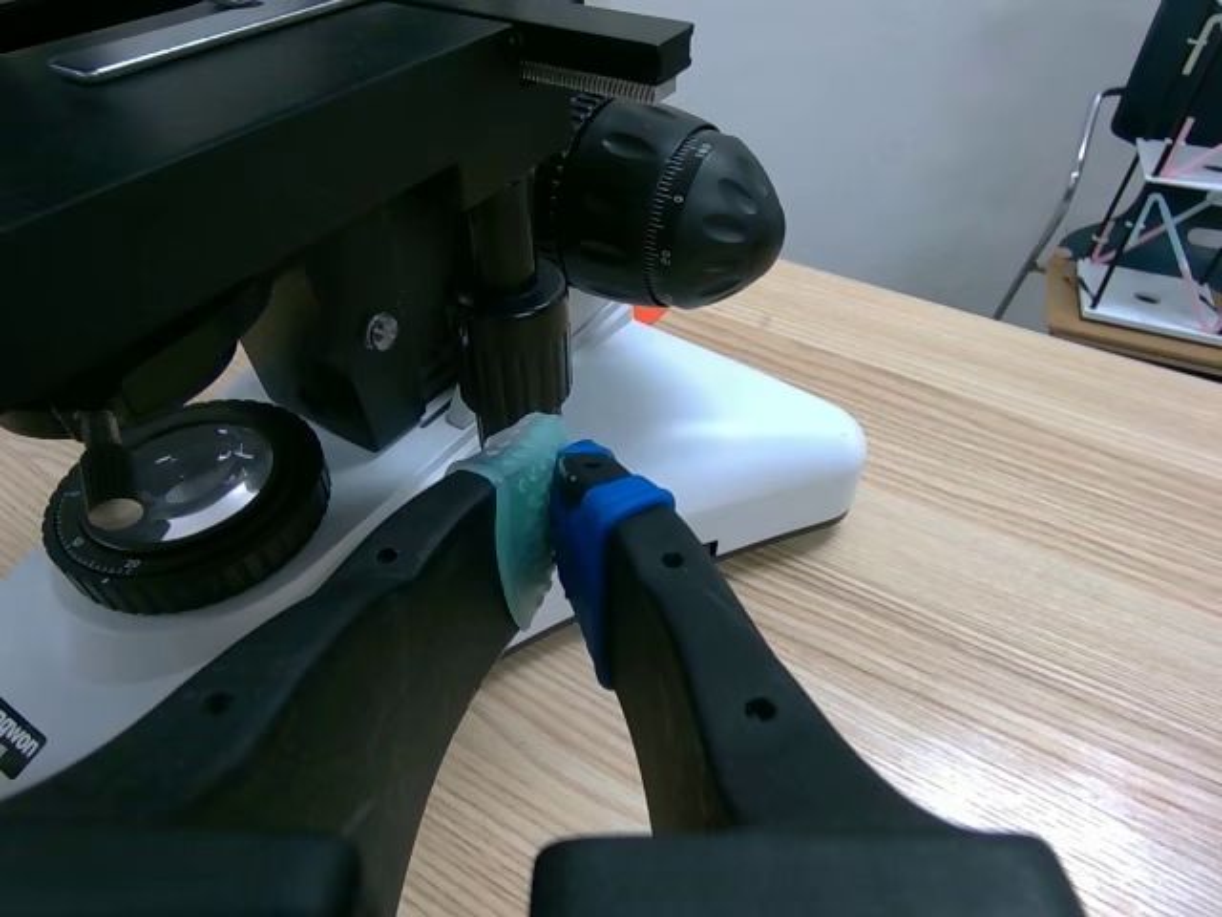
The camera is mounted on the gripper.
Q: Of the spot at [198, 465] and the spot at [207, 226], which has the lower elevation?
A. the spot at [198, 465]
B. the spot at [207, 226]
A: A. the spot at [198, 465]
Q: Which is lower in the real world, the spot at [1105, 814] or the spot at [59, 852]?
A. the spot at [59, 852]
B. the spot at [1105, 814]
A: B. the spot at [1105, 814]
